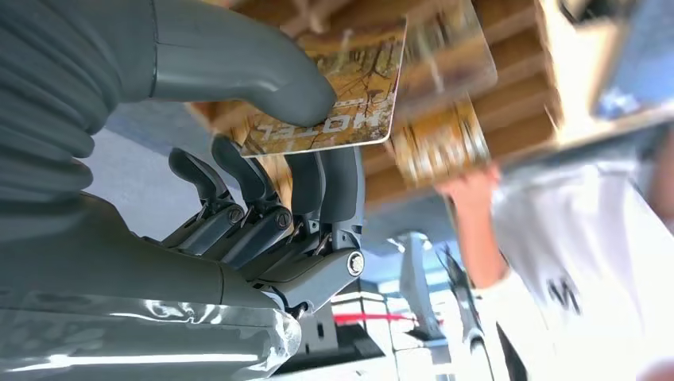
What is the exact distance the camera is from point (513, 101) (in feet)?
0.687

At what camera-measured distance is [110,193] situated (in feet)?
6.295

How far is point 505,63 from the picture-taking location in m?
0.195
